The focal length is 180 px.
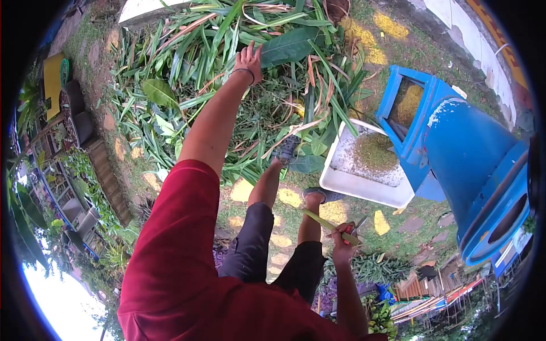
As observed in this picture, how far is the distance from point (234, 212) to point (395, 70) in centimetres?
149.8

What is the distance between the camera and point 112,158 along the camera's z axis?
53.30 inches

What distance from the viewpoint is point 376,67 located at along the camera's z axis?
24.31 inches

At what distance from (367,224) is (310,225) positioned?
731mm

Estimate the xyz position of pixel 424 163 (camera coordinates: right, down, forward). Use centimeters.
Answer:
(47.3, -3.8, 40.4)

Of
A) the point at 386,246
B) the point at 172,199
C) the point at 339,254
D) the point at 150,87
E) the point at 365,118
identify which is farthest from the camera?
the point at 386,246

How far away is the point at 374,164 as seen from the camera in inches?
36.16

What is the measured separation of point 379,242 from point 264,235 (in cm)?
139.9

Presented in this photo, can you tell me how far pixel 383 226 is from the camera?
1269mm

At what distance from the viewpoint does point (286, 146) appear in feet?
3.02

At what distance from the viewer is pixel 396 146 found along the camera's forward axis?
1.708ft

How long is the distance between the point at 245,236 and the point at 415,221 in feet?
4.86

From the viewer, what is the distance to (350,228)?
432mm

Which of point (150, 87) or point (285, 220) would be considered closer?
point (150, 87)

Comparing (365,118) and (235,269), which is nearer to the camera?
(235,269)

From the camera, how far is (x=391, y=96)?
0.60m

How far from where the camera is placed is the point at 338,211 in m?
1.24

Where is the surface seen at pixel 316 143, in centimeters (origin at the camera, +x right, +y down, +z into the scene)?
(22.0, -17.1, 91.8)

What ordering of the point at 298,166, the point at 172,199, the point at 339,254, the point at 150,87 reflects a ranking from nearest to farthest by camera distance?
the point at 172,199 → the point at 339,254 → the point at 150,87 → the point at 298,166

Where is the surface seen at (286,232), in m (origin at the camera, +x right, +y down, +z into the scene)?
(0.098, 0.508, 1.506)

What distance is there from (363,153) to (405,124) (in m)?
0.31

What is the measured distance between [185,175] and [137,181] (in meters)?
1.82

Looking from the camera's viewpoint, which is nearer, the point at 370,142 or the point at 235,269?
the point at 235,269
